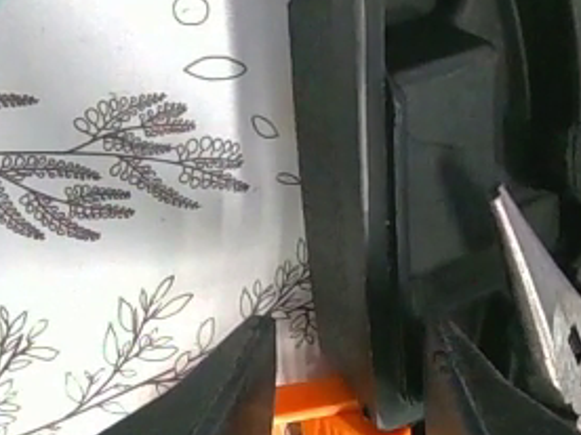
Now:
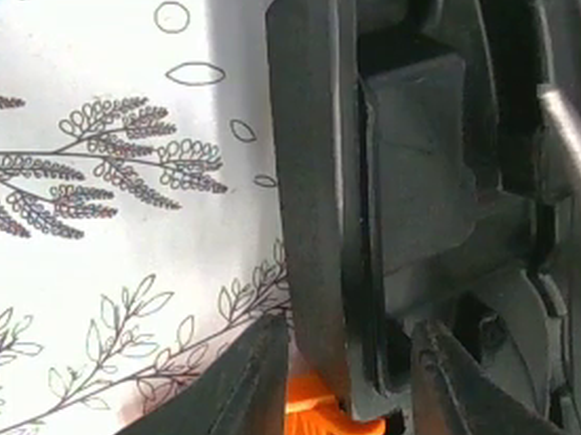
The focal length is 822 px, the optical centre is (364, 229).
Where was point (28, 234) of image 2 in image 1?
[42, 236]
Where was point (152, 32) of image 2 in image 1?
[170, 24]
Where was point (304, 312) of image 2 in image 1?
[327, 313]
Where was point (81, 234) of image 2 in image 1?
[96, 235]
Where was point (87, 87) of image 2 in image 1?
[103, 83]
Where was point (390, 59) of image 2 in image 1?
[419, 53]
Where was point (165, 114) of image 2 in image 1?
[183, 110]
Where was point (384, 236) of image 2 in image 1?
[412, 239]
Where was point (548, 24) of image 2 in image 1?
out of view
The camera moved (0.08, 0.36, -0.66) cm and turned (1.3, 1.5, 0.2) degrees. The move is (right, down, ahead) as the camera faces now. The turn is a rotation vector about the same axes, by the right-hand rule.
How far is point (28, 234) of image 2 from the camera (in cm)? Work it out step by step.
In image 1: (42, 236)
Lens distortion: small
With the camera's turn undone = (42, 236) rotated by (-1.3, -1.5, -0.2) degrees = (17, 256)
Parallax in y = 256 - 234 = 22 px
Pixels from centre = 256 - 229 = 27 px
Depth = (focal length * move down - pixels from centre * move ahead) / parallax = (822 * 0.36 - 27 * (-0.66)) / 22 = (295.92 - (-17.82)) / 22 = 313.74 / 22 = 14.3 cm
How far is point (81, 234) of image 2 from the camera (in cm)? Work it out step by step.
In image 1: (96, 235)
Lens distortion: small
With the camera's turn undone = (96, 235) rotated by (-1.3, -1.5, -0.2) degrees = (72, 255)
Parallax in y = 255 - 234 = 21 px
Pixels from centre = 255 - 229 = 26 px
Depth = (focal length * move down - pixels from centre * move ahead) / parallax = (822 * 0.36 - 26 * (-0.66)) / 21 = (295.92 - (-17.16)) / 21 = 313.08 / 21 = 14.9 cm
